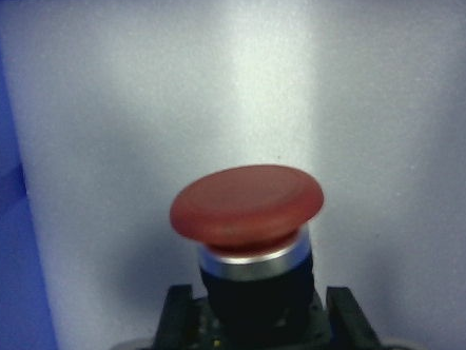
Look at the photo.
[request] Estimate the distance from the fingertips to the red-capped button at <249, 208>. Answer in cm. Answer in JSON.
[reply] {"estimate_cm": 4.9}
